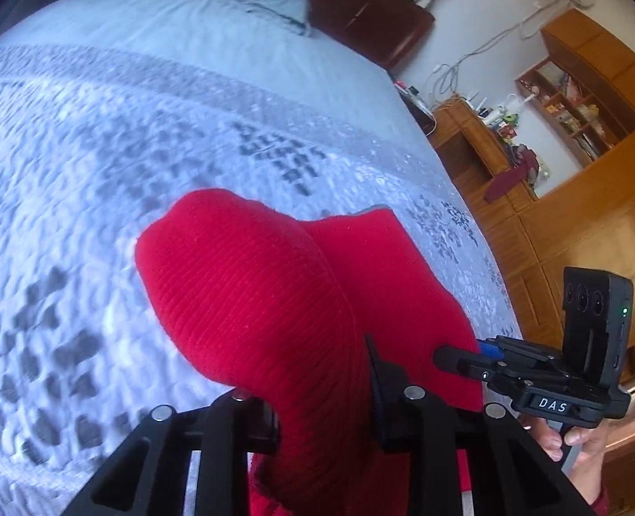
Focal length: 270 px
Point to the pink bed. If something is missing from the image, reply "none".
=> none
Locate the wide bed and estimate the distance from the camera (cm). If something is missing from the image, reply "none".
=> (159, 117), 31.3 centimetres
